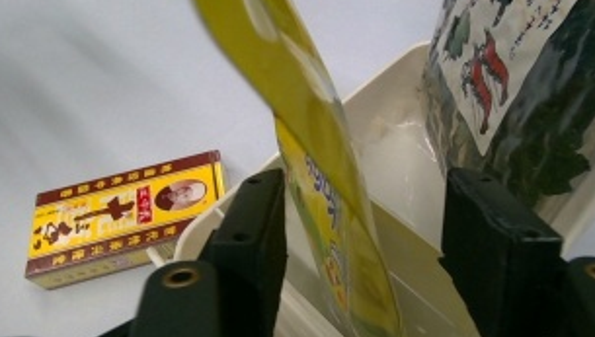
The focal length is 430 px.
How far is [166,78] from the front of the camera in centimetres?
36.9

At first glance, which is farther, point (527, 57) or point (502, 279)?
point (527, 57)

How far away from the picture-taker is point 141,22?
41.9 centimetres

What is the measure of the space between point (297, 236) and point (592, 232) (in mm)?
184

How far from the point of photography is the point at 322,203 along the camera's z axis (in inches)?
5.47

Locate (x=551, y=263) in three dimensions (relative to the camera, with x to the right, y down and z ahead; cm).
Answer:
(4.3, 1.6, 6.9)

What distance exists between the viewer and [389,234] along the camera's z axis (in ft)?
0.774

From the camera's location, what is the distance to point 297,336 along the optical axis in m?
0.229

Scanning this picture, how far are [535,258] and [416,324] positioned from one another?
0.578 ft

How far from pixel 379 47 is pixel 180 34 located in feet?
0.605

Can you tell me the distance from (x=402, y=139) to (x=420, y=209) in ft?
0.187

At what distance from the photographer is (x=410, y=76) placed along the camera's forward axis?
0.293 metres

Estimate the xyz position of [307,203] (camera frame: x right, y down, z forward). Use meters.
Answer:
(0.004, 0.013, 0.156)

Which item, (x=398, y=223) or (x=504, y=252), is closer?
(x=504, y=252)

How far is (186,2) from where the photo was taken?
0.429 metres

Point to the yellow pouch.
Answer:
(330,180)

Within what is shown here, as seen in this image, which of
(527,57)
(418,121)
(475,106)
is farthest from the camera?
(418,121)

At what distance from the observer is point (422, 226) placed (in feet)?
0.854
